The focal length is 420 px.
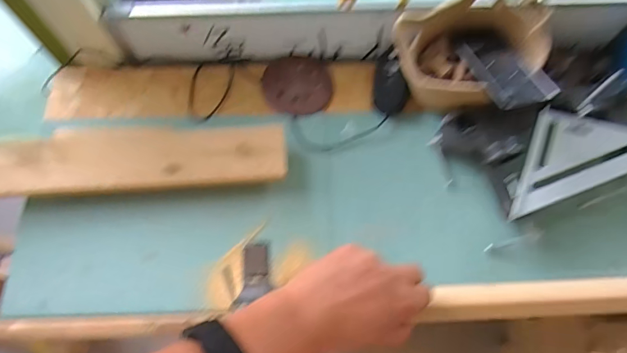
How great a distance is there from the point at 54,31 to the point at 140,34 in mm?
128

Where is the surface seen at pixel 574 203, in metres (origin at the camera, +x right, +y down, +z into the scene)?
(0.370, 0.038, 0.599)

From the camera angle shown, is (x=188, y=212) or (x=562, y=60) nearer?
(x=188, y=212)

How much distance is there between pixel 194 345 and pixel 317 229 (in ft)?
1.217

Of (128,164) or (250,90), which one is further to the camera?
(250,90)

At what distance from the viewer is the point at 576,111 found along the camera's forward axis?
0.639 metres

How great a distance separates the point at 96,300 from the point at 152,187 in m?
0.177

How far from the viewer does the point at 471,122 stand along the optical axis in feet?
2.063

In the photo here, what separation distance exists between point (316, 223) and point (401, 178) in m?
0.145

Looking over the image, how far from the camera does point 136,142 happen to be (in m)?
0.646

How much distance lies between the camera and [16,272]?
0.575 metres

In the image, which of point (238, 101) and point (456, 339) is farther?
point (456, 339)

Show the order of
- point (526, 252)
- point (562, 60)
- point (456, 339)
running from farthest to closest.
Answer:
1. point (456, 339)
2. point (562, 60)
3. point (526, 252)

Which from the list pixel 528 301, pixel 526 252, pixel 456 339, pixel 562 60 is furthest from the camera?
pixel 456 339

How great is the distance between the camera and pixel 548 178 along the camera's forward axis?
0.587m

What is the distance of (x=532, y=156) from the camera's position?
1.977ft

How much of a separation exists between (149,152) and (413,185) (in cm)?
39.9

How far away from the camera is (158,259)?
0.610 metres

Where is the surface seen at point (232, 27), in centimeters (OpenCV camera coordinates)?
(-12.9, -23.7, 67.5)

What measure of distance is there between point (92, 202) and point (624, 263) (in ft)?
2.451

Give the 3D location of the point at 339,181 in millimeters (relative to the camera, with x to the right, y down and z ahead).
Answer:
(38, 8, 635)

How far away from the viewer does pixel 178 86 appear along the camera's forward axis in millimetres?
701

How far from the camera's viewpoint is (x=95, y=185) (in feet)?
1.928
